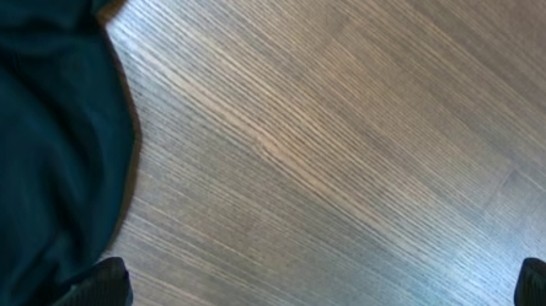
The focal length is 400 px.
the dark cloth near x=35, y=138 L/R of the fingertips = left
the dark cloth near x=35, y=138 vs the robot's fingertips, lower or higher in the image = higher
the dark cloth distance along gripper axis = 10 centimeters
